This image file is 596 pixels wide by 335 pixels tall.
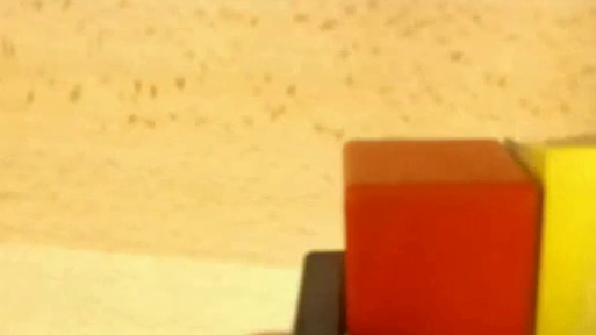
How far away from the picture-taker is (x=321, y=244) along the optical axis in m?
0.27

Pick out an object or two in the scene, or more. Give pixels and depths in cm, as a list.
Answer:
- red cube [440, 287]: 13.2 cm
- worktop [178, 76]: 25.3 cm

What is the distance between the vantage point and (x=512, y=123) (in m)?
0.23

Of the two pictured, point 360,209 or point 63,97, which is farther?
point 63,97

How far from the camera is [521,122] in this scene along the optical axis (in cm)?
23.0

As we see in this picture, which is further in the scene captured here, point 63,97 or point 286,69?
point 63,97

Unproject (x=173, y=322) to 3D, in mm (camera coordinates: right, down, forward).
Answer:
(-42, 53, 294)

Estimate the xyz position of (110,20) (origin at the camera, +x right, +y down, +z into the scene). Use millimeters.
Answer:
(-51, -40, 251)

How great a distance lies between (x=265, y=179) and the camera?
0.853ft

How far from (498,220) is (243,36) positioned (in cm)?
13.0

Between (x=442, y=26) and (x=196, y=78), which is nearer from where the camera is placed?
(x=442, y=26)

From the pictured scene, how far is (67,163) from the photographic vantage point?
27.7 centimetres

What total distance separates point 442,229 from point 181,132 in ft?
0.47

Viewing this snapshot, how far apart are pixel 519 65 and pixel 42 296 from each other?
0.18 m

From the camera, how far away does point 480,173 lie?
0.440 feet

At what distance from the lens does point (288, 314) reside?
0.918 ft

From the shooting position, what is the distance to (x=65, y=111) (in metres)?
0.27

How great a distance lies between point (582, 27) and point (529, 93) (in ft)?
0.07
